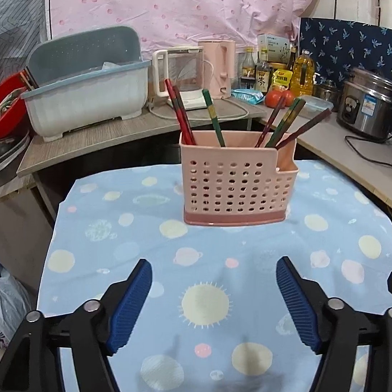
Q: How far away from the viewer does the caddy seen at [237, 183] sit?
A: Approximately 33.0 cm
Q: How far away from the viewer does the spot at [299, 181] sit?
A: Approximately 48.5 cm
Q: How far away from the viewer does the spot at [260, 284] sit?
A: Approximately 28.4 cm
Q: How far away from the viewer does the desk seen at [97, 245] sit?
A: Approximately 34.3 cm
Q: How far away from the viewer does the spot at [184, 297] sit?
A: Approximately 27.3 cm
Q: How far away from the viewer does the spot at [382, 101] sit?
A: Approximately 53.1 cm
